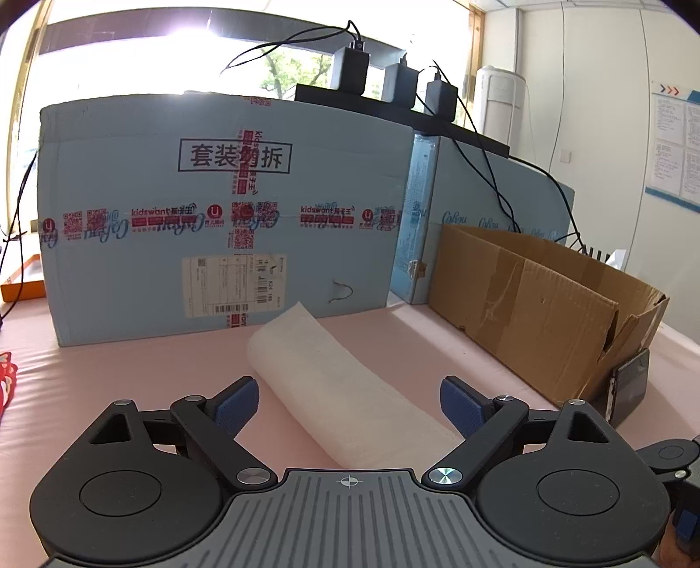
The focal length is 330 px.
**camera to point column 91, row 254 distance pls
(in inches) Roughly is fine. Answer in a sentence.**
Point column 91, row 254 appears at a camera distance of 11 inches.

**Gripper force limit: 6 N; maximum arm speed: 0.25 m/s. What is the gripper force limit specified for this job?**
The gripper force limit is 6 N.

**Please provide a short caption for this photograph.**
Gripper facing cartons and white fabric

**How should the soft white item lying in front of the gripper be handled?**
Grasp it gently, without snagging it.

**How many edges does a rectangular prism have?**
A rectangular prism has twelve edges.

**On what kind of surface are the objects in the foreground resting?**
A pale pink tabletop.

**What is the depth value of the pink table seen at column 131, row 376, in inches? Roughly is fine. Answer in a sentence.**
From where the picture was taken, the pink table seen at column 131, row 376 is about 11 inches away.

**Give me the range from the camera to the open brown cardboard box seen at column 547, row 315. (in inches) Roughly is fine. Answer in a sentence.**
The camera is separated from the open brown cardboard box seen at column 547, row 315 by 13 inches.

